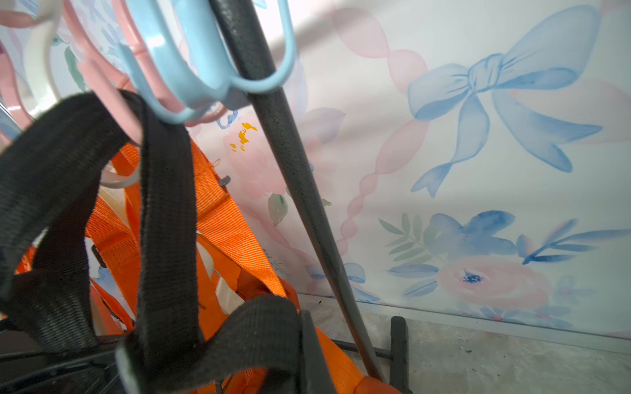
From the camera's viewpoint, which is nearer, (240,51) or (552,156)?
(240,51)

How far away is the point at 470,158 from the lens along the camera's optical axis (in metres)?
0.273

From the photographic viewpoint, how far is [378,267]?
0.441 m

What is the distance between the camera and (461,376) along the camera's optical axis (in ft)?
1.148

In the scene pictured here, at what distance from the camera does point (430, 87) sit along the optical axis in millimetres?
248

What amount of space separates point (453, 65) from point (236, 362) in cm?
29.9

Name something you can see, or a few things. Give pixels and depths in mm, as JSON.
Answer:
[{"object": "pink hook", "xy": [102, 92], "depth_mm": 67}]

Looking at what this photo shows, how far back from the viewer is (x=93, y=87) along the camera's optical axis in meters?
0.069

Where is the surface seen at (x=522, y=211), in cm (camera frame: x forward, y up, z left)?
(28.5, -1.7, -28.6)

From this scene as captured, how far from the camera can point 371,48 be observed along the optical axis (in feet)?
0.816

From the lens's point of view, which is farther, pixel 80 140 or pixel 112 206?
pixel 112 206

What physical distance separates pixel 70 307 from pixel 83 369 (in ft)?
0.107

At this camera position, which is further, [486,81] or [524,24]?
[486,81]

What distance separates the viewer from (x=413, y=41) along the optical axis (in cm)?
23.2

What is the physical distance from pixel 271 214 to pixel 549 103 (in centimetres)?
42.2

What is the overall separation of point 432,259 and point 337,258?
1.057 ft

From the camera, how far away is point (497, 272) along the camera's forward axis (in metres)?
0.347

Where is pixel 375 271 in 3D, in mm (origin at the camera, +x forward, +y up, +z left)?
(452, -143, -153)
